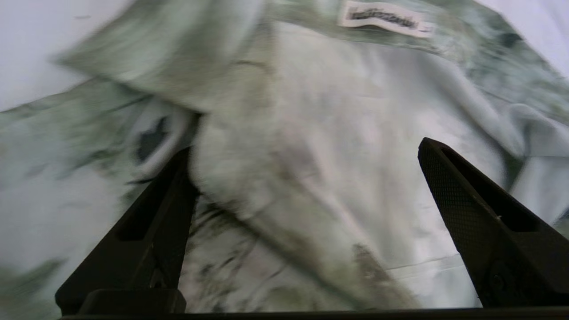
Input: How far away from the viewer does pixel column 367, row 126 sit?
Output: 0.168 meters
Input: How far away from the viewer does pixel column 394, row 228 sit?
Output: 0.158 meters
Input: How far away from the viewer does pixel column 349, row 55 sit?
Output: 0.171 meters
Input: How far away from the viewer does pixel column 381, row 113 sit?
Output: 0.175 meters
Input: How far away from the viewer does pixel column 164, row 41 sit?
Output: 0.129 meters
Input: How far away from the viewer does pixel column 350, row 268 sit?
Output: 0.133 meters
Input: How far back from the lens is pixel column 325, row 298?
Output: 0.134 meters
